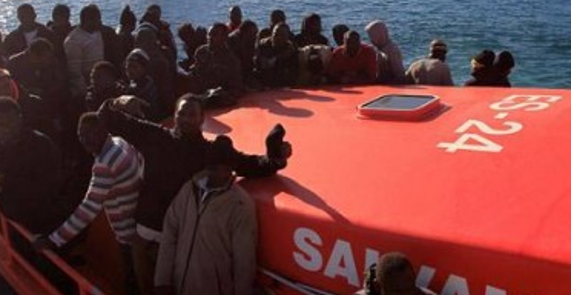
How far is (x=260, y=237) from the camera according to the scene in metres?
3.48

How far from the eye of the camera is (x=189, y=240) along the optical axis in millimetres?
3400

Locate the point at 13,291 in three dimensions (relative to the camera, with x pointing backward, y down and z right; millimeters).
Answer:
(-4822, 1035, -1954)

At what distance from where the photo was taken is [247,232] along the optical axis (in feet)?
11.0

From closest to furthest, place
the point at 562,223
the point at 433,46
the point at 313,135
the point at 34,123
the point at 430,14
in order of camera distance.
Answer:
the point at 562,223, the point at 313,135, the point at 34,123, the point at 433,46, the point at 430,14

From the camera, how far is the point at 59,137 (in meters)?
6.29

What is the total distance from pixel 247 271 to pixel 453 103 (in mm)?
2285

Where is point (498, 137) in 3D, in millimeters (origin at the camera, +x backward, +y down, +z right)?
(-3839, -61, 1304)

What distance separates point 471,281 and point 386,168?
3.48 feet

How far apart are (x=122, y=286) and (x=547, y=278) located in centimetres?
338

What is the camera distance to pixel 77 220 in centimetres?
400

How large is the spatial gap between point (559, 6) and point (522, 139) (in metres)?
30.3

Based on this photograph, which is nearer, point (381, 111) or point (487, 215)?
point (487, 215)

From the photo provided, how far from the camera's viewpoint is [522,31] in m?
22.6

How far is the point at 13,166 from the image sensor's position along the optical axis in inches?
167

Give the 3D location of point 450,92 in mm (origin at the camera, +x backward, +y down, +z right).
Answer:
(-5277, -457, 1384)

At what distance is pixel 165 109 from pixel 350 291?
10.3ft

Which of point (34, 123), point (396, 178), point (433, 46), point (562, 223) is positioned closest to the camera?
point (562, 223)

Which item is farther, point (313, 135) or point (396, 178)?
point (313, 135)

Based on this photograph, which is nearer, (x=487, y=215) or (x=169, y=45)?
(x=487, y=215)

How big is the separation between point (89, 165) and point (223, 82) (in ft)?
4.61

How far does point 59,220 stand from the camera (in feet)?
15.0

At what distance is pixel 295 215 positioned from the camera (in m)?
3.29
